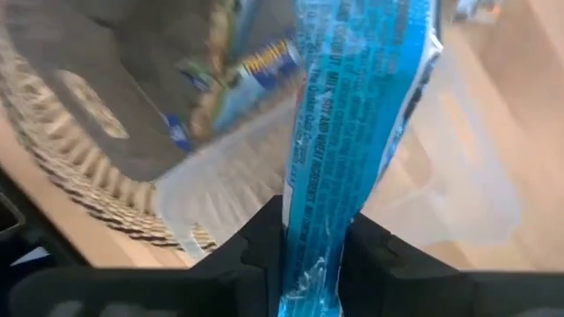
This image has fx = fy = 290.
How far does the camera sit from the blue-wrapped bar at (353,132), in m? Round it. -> Approximately 0.06 m
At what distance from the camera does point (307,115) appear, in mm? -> Approximately 62 mm
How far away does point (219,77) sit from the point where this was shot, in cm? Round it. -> Approximately 22 cm
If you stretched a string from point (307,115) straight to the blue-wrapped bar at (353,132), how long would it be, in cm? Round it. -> Approximately 1 cm
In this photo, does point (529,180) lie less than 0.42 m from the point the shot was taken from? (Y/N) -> Y
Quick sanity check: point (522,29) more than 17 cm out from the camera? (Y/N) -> Y
